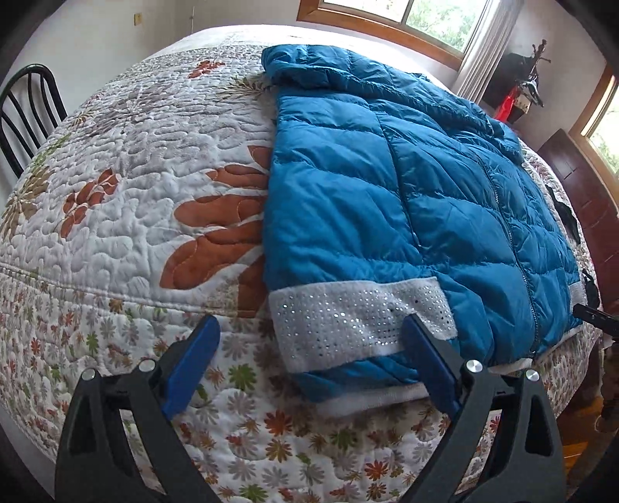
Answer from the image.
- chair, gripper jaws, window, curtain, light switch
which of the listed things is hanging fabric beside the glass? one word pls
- Curtain
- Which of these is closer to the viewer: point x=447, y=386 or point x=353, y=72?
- point x=447, y=386
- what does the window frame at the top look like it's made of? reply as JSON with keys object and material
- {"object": "window frame", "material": "wood"}
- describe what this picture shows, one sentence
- A blue quilted puffy garment with a sparkly pale band lies on a bed with a floral quilt, with black and blue gripper jaws in the foreground and windows behind.
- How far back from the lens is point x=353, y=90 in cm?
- 22.7 centimeters
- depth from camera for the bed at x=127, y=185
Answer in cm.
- 14.9 centimeters
